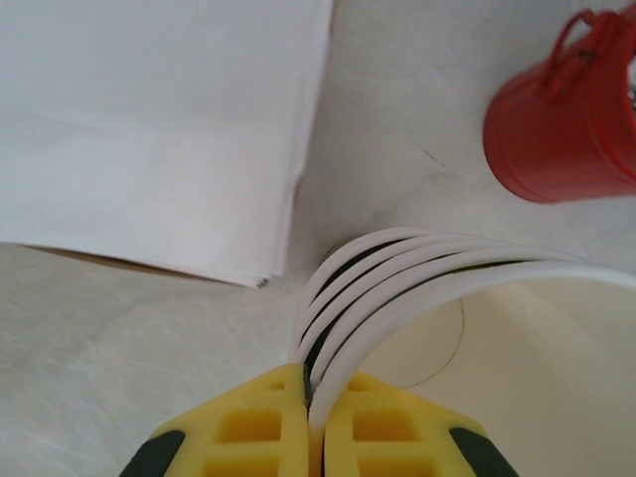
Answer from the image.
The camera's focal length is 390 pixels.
ok so pixel 44,436 and the flat folded paper bag at pixel 150,130, which one is further away from the camera in this shot

Pixel 44,436.

Find the real distance, not the image one, between the flat folded paper bag at pixel 150,130 and pixel 44,436. Roughly is fine.

22 centimeters.

Where along the depth axis is pixel 550,407, counting from the camera? Roughly is fine.

13 centimeters.

Let me check the distance from pixel 550,407 to pixel 550,350. Roughly is fine.

2 centimeters.

From pixel 425,118, how far is pixel 36,18? Roughly is fine.

22 centimeters.

What depth would a depth sensor at the camera report for pixel 425,118? Roughly is fine.

26 centimeters.

Next: pixel 550,350 or pixel 36,18, which is closer to the camera?

Pixel 550,350.

